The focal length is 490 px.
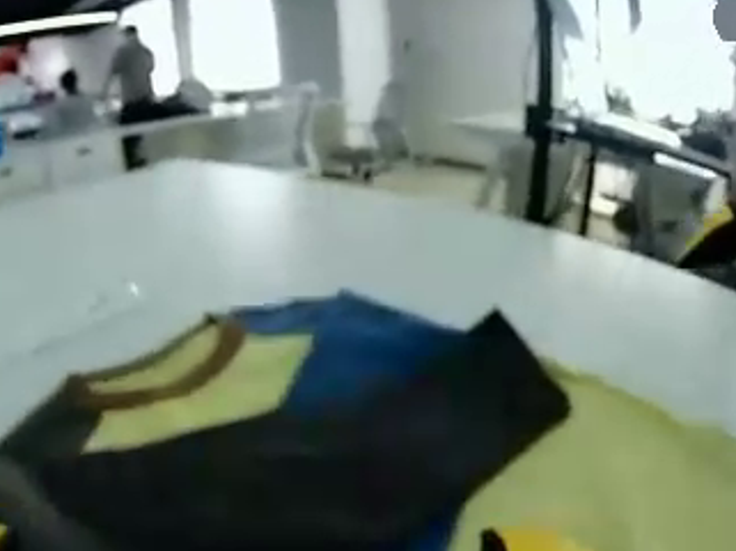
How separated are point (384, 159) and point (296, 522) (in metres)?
3.439

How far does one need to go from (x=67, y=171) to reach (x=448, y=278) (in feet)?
7.009

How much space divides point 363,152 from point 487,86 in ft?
5.956

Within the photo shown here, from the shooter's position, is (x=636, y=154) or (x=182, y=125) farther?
(x=182, y=125)

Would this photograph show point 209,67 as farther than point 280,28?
Yes

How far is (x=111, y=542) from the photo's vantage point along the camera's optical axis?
16.2 cm

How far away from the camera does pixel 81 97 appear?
3.361m

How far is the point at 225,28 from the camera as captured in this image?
16.295 ft

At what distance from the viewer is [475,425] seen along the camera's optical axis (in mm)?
256

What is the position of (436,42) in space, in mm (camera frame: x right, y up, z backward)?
(798, 2312, -4488)

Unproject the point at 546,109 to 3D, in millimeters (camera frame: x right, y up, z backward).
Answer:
(325, 290, -783)

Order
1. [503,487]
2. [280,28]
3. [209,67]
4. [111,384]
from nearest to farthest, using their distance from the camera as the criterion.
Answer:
[503,487] → [111,384] → [280,28] → [209,67]

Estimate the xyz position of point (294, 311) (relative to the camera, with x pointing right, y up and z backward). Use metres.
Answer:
(-0.057, -0.027, -0.375)

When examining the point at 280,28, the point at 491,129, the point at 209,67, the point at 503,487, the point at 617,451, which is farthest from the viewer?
the point at 209,67

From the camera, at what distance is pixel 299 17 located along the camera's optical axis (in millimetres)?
4095

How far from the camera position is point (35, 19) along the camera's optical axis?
4.592 m

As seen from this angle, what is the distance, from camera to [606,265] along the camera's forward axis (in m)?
0.510

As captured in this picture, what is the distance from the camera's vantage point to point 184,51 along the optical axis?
5280 millimetres

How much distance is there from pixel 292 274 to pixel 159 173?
61.8cm

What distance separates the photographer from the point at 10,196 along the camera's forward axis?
170.2 cm

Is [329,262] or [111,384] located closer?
[111,384]

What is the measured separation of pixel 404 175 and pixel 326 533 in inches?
170.78

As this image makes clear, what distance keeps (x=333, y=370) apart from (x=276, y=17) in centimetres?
479.0
